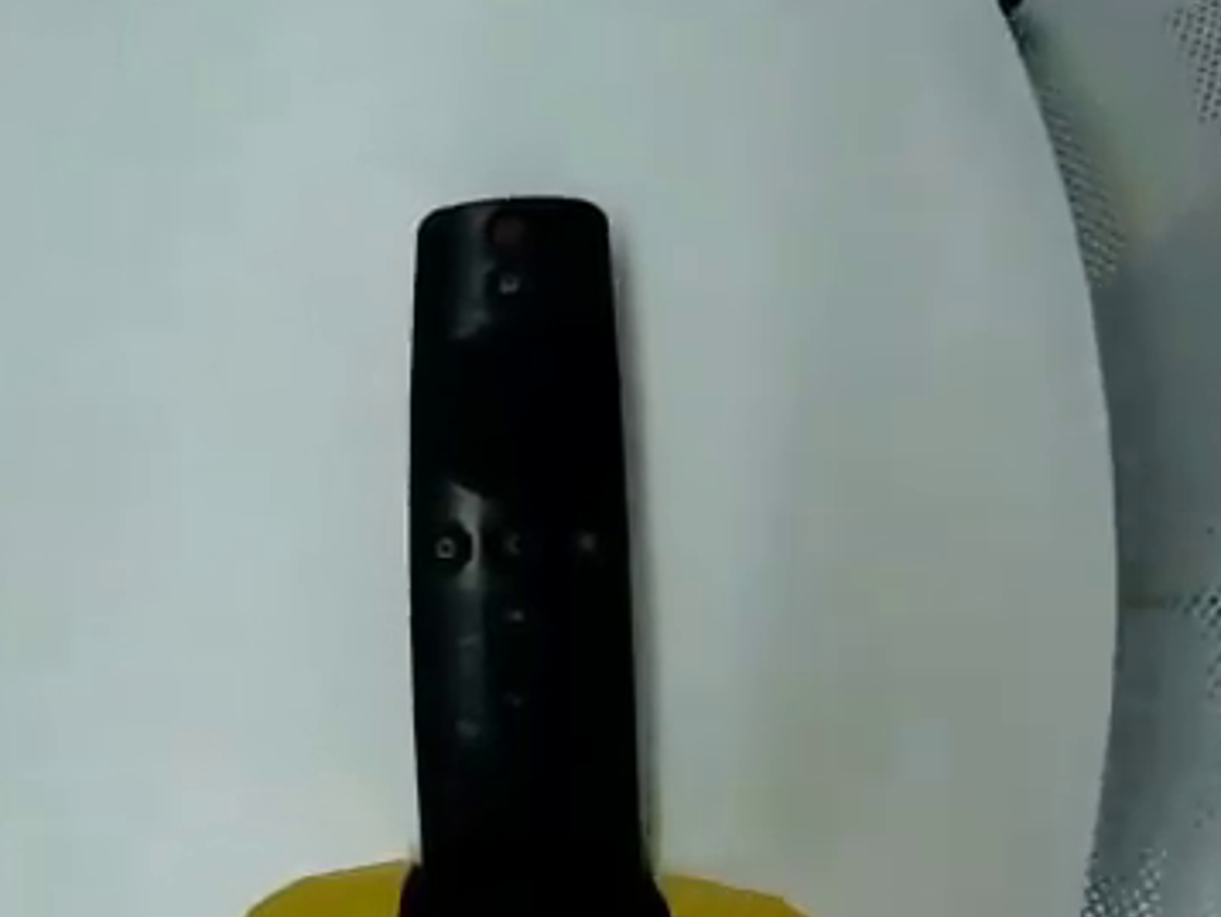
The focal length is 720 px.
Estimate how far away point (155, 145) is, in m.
0.15
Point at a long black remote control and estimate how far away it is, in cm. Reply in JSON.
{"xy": [521, 518], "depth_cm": 11.5}
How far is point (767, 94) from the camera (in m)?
0.15
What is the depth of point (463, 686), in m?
0.11
